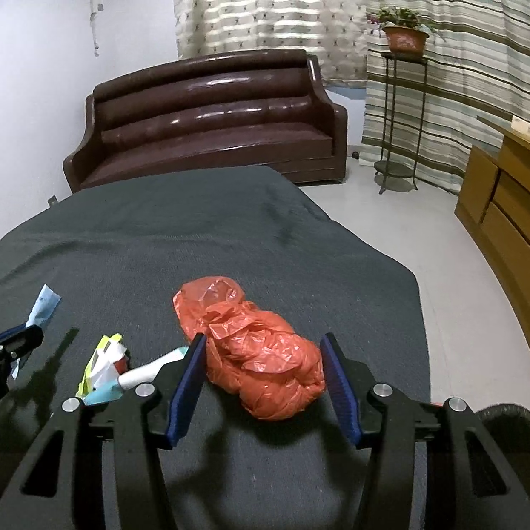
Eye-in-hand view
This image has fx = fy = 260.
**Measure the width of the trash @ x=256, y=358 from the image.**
41 mm

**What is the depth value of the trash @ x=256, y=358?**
100 mm

